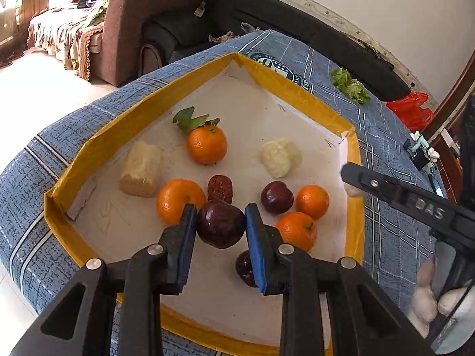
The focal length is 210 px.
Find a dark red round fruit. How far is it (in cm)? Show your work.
Location: (275, 197)
Edge pixels: (264, 207), (288, 189)
Apparent span = sqrt((288 - 264)**2 + (207 - 189)**2) = 30 px
Real span ~ 2.6 cm
Depth = focal length * real span / apparent span = 210 * 2.6 / 30 = 18.2 cm
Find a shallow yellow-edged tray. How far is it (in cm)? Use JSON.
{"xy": [217, 312], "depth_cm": 11.3}
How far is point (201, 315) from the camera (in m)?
0.11
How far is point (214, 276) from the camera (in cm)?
13.0
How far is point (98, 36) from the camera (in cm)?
101.7
